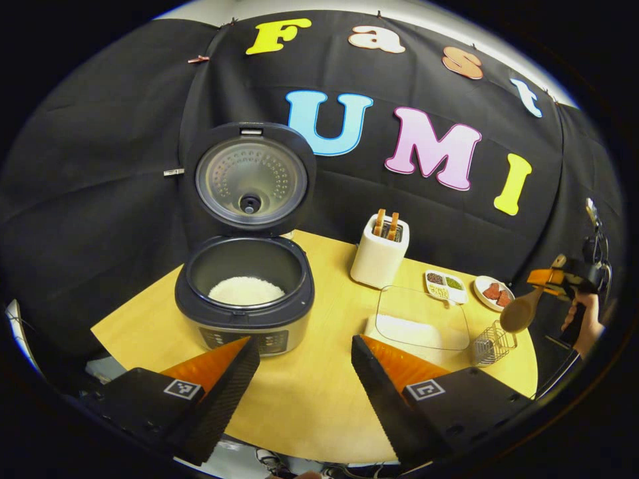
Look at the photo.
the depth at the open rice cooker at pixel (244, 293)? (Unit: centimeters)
40.2 cm
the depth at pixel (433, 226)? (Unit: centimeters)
74.4 cm
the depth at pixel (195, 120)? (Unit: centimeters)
70.1 cm
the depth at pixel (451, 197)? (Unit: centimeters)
68.0 cm
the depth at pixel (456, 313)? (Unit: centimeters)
48.8 cm
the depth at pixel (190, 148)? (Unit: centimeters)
26.7 cm
